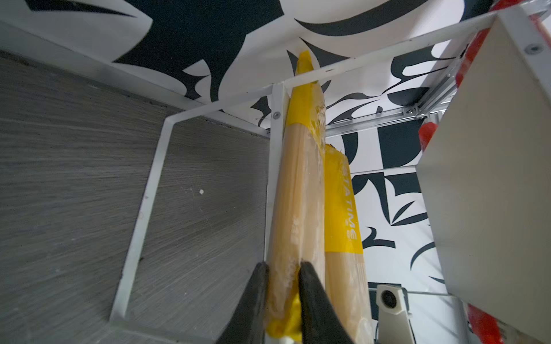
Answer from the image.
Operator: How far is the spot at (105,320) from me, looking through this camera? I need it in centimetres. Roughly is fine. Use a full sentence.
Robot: From the lens, the spot at (105,320) is about 17 cm away.
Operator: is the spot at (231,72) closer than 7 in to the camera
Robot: No
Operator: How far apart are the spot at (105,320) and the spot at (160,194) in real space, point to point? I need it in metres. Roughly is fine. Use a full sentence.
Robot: The distance of the spot at (105,320) from the spot at (160,194) is about 0.11 m.
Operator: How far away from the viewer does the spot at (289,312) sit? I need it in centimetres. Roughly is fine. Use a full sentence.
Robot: Along the camera's viewing axis, the spot at (289,312) is 8 cm out.
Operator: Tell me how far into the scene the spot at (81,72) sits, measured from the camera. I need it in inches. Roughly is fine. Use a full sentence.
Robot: The depth of the spot at (81,72) is 7 in.
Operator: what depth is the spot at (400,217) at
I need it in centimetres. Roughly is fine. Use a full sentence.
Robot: Along the camera's viewing axis, the spot at (400,217) is 59 cm out.
